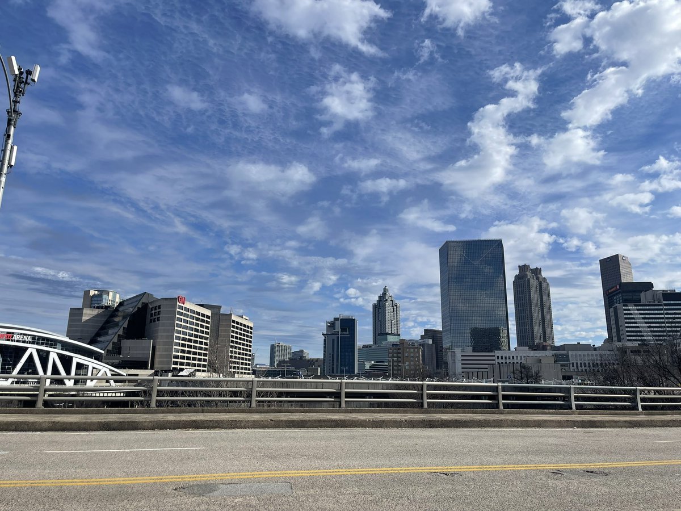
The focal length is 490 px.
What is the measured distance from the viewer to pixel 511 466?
886 centimetres

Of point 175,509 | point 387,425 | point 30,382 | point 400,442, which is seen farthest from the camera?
point 30,382

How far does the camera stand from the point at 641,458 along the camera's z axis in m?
10.3

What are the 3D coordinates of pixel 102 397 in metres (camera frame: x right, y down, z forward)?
(-8.35, 4.97, 17.12)

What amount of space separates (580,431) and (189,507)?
1403cm

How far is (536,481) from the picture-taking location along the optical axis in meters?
7.71

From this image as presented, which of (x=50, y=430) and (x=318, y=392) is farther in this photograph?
(x=318, y=392)

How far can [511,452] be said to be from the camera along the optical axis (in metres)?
10.5

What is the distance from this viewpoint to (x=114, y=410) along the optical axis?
14.6m

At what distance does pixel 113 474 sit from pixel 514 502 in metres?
5.80

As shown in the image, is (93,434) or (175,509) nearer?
(175,509)

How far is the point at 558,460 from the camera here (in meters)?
9.70

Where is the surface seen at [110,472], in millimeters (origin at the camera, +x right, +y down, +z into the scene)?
(-3564, 3362, 7562)

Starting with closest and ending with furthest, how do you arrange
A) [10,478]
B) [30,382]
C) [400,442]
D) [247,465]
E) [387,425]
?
1. [10,478]
2. [247,465]
3. [400,442]
4. [387,425]
5. [30,382]

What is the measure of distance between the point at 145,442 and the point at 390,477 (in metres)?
6.01

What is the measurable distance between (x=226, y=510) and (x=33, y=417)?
410 inches

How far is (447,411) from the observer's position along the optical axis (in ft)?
59.2

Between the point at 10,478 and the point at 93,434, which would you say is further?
the point at 93,434

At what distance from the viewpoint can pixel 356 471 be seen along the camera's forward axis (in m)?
8.02

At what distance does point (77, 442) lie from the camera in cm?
1070

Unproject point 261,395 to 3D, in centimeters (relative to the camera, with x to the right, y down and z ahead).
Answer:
(-409, 728, 2542)

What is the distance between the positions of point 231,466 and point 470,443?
6.22 metres

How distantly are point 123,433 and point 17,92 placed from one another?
11.3 m
